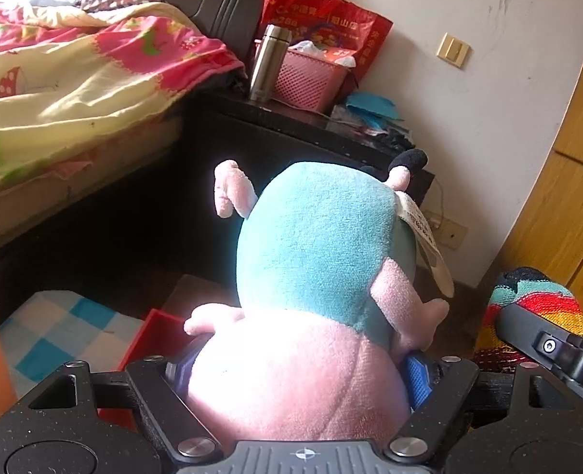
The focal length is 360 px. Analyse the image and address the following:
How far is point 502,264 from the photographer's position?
1.05 meters

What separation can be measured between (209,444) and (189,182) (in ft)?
2.57

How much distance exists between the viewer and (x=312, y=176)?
0.388ft

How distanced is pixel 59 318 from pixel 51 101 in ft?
1.12

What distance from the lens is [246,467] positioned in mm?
55

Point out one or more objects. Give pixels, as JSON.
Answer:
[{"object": "bed", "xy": [17, 90]}]

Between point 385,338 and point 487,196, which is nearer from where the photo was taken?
point 385,338

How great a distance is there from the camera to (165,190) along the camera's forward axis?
79.5 cm

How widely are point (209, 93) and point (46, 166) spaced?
43.6cm

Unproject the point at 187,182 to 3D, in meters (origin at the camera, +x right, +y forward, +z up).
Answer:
(-0.239, 0.797, 0.127)

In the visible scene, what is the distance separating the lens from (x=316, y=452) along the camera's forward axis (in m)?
0.06

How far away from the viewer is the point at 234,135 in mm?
738

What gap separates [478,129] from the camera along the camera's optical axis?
38.77 inches

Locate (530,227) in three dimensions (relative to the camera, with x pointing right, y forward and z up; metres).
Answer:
(0.739, 0.942, 0.039)

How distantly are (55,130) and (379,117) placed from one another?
2.517 ft

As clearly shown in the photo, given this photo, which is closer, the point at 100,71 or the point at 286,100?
the point at 100,71

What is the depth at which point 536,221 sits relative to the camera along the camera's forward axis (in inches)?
36.21

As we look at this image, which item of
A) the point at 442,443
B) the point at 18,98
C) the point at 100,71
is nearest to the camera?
the point at 442,443
